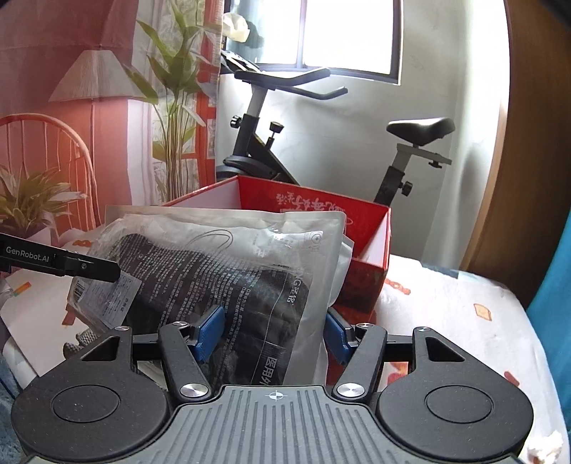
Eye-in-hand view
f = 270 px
Q: Depth ordering question: the point at (x=354, y=263) in front of the point at (x=156, y=290) relative to the camera? (yes/no)
A: No.
Q: The point at (x=226, y=291) vs the point at (x=452, y=61): is the first one farther from the camera? (yes/no)
A: No.
Q: distance from camera to the point at (x=471, y=165)?
A: The distance from the camera to the point at (x=471, y=165) comes out to 65.1 centimeters.
Q: camera to the point at (x=305, y=299) longer than camera to the point at (x=302, y=166)? (yes/no)
A: No.
Q: Estimate the real-world distance between the point at (x=302, y=166) and the point at (x=354, y=263).
A: Between the point at (x=302, y=166) and the point at (x=354, y=263), the distance is 107.0 centimeters.
Q: dist the point at (x=452, y=61) to the point at (x=305, y=299)?
A: A straight line from the point at (x=452, y=61) to the point at (x=305, y=299) would be 128.6 centimeters long.
Q: For the log: distance between the point at (x=226, y=291) and the point at (x=471, y=165)?
A: Between the point at (x=226, y=291) and the point at (x=471, y=165), the distance is 87.7 centimeters.
